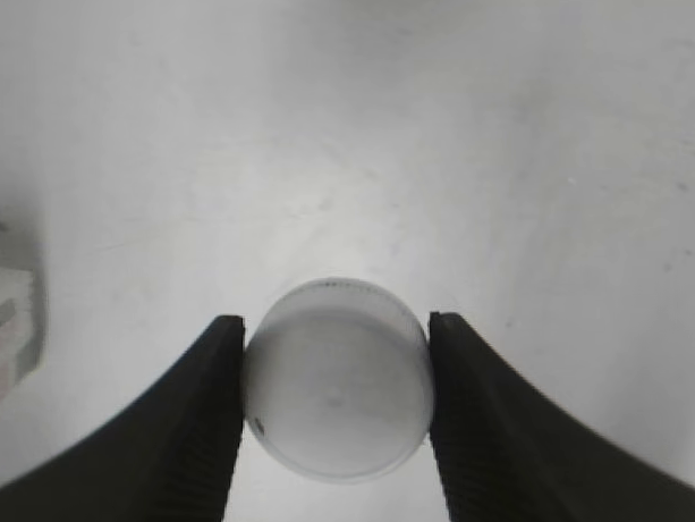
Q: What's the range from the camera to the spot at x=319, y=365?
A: 107 millimetres
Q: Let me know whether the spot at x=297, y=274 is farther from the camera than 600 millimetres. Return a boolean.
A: false
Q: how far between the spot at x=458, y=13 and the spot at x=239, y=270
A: 147 millimetres
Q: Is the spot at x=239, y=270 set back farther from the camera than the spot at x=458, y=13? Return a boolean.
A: true
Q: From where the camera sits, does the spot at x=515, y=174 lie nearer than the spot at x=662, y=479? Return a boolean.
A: false
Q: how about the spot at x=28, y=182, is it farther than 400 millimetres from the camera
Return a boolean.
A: false
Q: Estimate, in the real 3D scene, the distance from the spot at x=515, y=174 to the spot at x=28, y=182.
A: 218 millimetres
